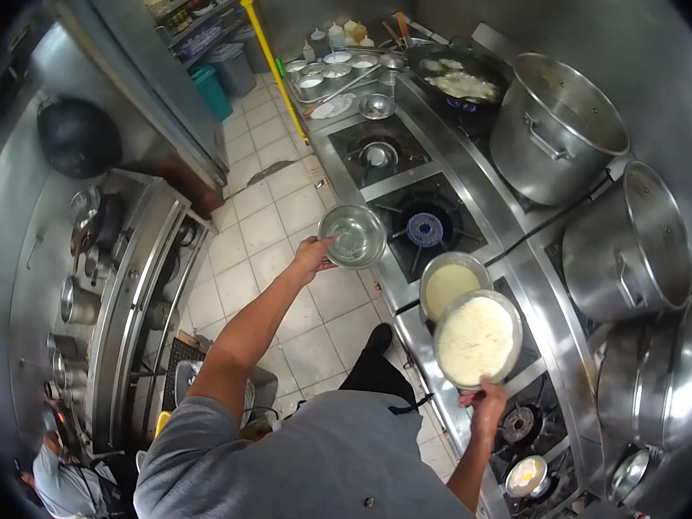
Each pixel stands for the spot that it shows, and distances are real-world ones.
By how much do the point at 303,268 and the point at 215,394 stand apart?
31.3cm

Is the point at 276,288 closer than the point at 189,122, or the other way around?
the point at 276,288

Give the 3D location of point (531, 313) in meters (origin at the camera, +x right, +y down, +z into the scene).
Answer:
(0.586, 0.172, 0.681)

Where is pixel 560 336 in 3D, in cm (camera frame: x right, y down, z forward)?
(67.3, 24.6, 60.9)

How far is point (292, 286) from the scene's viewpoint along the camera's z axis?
1.672 ft

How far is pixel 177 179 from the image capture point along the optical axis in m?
1.46

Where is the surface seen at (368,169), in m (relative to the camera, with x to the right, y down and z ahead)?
(0.080, -0.316, 0.901)

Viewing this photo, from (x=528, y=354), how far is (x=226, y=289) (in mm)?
1739

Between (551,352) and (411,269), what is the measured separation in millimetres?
553

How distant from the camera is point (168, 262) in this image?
179.5 centimetres

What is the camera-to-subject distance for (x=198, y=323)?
1.66 meters

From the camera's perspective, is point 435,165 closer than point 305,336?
Yes

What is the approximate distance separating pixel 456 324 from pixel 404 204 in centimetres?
47.5

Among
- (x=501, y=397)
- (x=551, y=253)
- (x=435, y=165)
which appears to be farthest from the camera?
(x=435, y=165)

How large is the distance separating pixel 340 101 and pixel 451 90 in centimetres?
49.6

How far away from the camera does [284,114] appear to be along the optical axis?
6.793 feet

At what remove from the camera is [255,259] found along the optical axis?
172.8cm

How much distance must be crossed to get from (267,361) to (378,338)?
0.69 m

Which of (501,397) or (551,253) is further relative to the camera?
(551,253)

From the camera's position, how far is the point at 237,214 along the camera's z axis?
186.5 centimetres

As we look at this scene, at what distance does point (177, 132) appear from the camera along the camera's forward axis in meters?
1.33

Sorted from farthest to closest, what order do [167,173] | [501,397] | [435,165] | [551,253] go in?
[167,173], [435,165], [551,253], [501,397]

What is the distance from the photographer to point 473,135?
2.346ft
